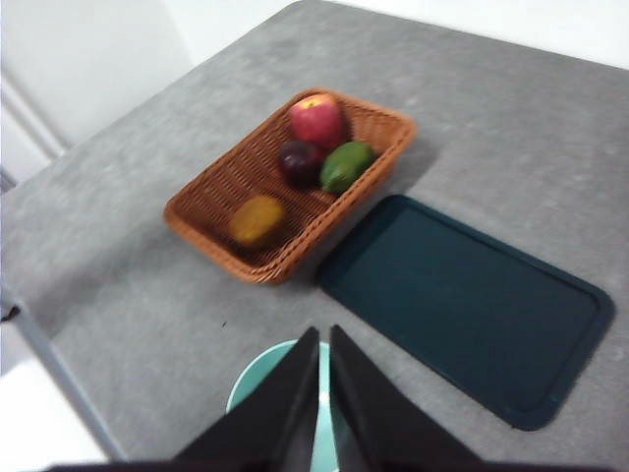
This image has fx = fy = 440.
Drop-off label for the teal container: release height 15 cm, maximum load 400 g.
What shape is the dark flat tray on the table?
A rectangle with rounded corners

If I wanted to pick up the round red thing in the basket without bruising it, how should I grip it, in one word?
Gently

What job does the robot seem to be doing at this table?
Probably picking and placing produce

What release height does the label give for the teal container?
15 cm

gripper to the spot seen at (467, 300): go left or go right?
right

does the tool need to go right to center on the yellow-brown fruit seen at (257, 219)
no

